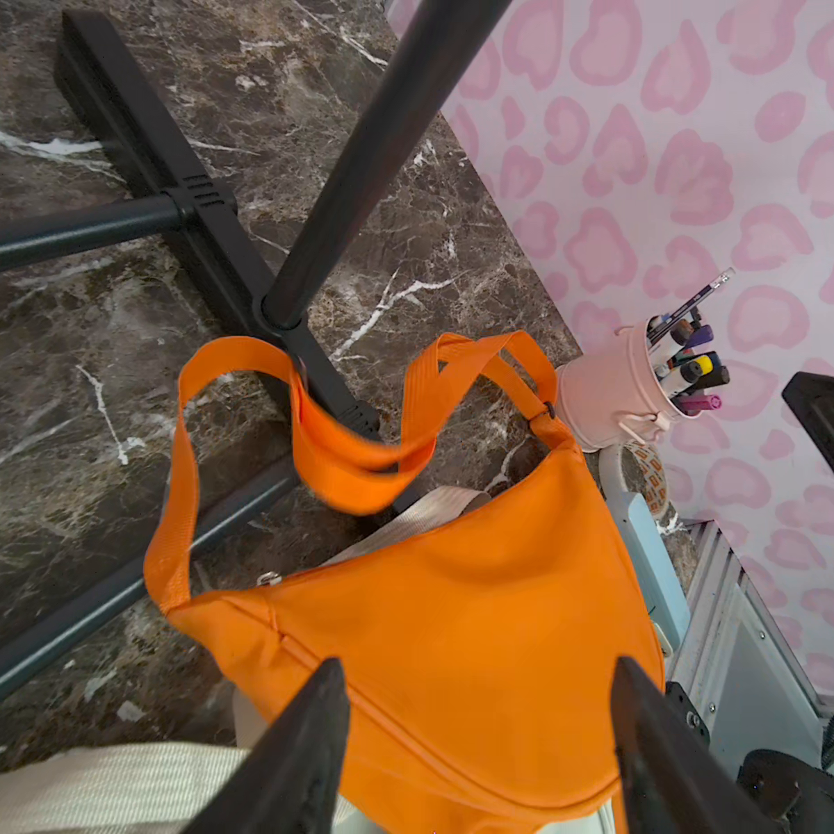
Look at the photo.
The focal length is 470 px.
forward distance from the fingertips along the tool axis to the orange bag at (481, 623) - 4.2 inches
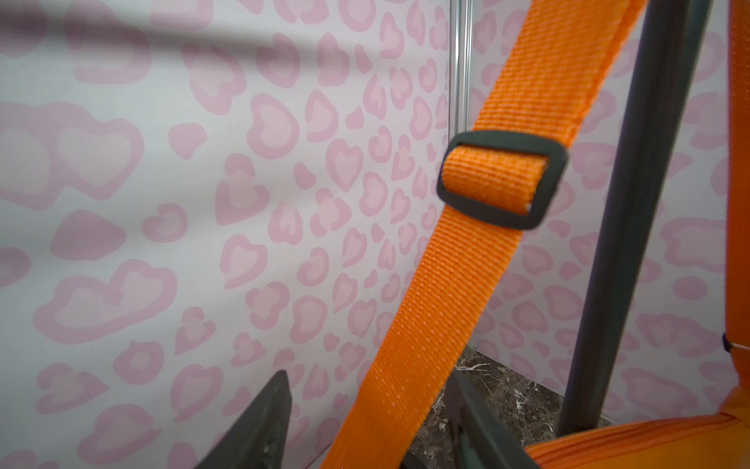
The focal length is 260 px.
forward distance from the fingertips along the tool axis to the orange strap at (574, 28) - 0.5 inches
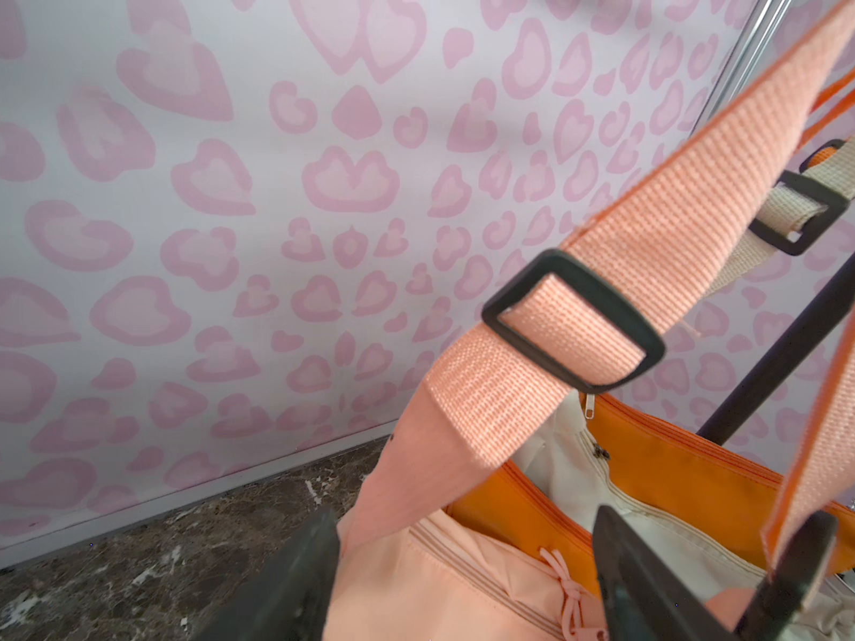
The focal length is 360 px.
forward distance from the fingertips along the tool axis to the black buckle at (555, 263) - 0.9 inches
